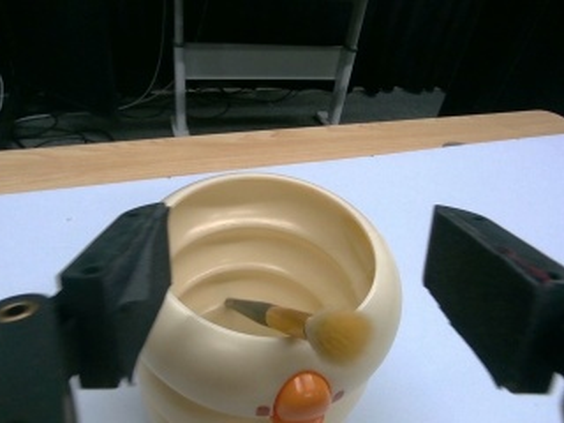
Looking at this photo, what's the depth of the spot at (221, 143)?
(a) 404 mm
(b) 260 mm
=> (a)
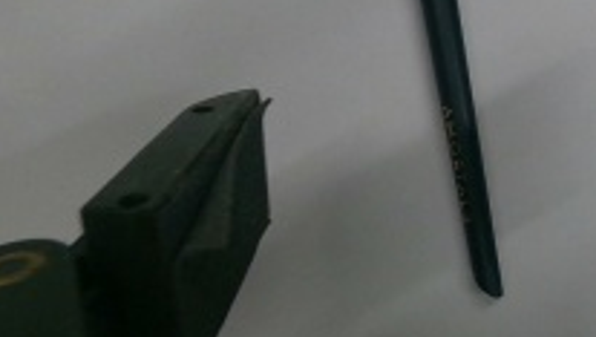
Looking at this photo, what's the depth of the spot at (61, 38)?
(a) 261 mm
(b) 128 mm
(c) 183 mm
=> (b)
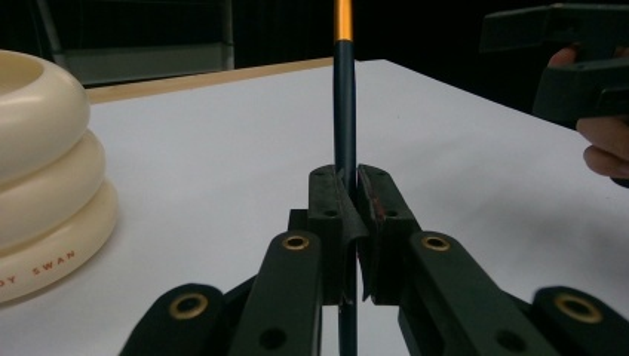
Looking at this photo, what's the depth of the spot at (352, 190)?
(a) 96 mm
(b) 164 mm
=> (a)
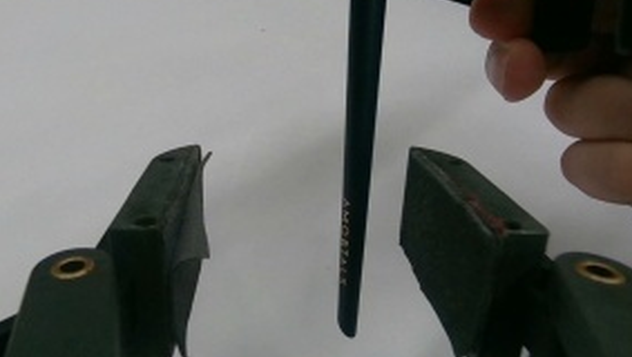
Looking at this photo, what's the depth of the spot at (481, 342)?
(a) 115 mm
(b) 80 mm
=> (b)
